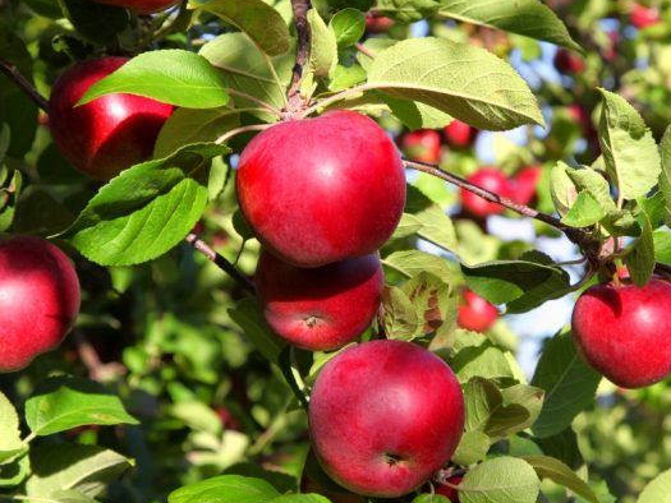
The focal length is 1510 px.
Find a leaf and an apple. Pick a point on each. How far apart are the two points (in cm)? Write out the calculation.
Leaf: at (456, 82), depth ≈ 67.0 cm
Apple: at (322, 188), depth ≈ 64.2 cm
Gap across the image ≈ 7.6 cm
Depth gap = 67.0 − 64.2 = 2.8 cm
Straight-line distance = √(gap across the image² + depth gap²) = √(7.6² + 2.8²) = 8.1 cm
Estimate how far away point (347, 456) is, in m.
0.67
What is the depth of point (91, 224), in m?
0.66
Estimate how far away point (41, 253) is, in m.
0.77
